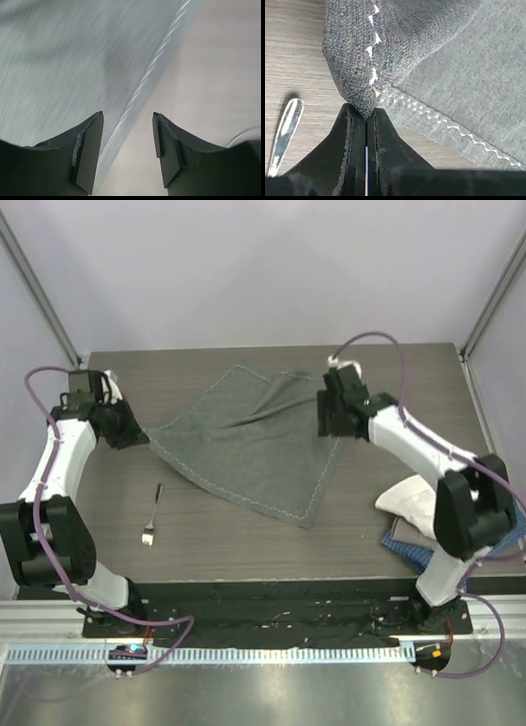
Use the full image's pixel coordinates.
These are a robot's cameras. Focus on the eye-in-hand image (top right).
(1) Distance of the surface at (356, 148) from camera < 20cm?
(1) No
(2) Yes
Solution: 2
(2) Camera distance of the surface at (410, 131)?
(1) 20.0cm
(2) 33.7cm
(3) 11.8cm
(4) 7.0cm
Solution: 2
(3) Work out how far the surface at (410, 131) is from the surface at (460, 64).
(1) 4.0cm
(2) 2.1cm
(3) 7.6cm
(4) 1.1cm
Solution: 3
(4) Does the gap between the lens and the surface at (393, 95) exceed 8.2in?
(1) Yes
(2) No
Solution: 1
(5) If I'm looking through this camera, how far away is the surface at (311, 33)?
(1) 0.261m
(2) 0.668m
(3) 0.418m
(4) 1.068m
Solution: 1
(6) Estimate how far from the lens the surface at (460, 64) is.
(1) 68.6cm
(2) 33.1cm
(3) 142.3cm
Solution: 2
